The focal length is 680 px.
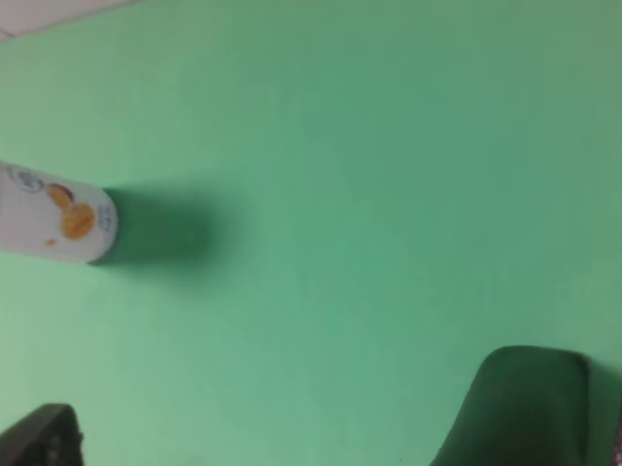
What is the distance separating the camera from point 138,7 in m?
0.460

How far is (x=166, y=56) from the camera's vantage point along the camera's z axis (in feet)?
1.436

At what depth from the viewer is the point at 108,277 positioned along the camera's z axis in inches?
16.96

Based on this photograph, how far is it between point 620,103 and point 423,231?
99 mm

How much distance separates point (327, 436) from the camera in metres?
0.328

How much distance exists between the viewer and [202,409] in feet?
1.220

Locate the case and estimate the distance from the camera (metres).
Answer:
(515, 435), 0.189 metres

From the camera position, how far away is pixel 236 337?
0.369 m

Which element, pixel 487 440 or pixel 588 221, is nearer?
pixel 487 440

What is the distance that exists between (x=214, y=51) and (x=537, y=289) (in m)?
0.239

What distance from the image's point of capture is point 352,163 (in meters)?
0.351

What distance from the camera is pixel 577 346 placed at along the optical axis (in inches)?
10.92

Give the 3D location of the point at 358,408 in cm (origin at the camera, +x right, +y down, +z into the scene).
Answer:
(2.2, 8.3, 32.3)

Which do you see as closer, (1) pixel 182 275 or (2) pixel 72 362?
(1) pixel 182 275

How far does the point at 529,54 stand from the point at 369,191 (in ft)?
0.315

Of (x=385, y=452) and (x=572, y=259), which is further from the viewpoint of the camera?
(x=385, y=452)

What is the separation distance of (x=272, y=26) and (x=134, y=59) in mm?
109

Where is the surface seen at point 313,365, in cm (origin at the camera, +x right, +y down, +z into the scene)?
(0.1, 6.6, 34.0)
